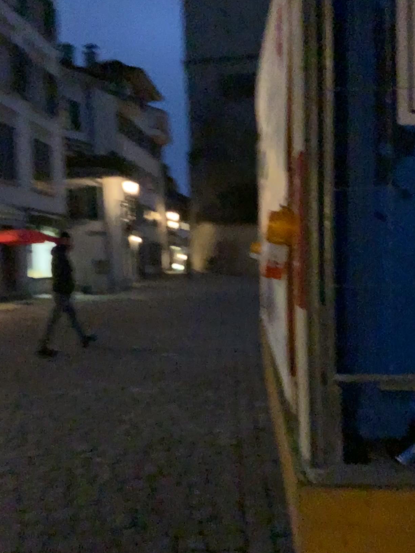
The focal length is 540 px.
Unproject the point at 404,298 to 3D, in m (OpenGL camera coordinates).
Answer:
(0.64, -0.07, -1.77)

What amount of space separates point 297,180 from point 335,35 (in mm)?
501

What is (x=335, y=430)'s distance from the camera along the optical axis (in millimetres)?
1750

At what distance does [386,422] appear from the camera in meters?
1.80

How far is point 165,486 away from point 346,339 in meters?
1.57

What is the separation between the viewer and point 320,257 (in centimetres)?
175

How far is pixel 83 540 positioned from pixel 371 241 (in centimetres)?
183

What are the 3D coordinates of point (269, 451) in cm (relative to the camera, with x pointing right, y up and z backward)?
(37, -102, -319)

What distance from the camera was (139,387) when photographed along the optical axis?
16.3 ft

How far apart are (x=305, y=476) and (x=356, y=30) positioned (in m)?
1.44

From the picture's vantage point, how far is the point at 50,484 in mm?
3041

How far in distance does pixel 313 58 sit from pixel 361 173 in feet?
1.27

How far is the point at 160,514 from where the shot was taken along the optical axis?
2.59 metres

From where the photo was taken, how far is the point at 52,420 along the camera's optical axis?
13.7 ft

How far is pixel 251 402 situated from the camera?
4.19 m

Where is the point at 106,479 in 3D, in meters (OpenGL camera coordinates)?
(-0.57, -1.13, -3.04)

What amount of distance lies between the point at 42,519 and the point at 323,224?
2011 millimetres

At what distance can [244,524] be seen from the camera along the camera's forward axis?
7.96 feet
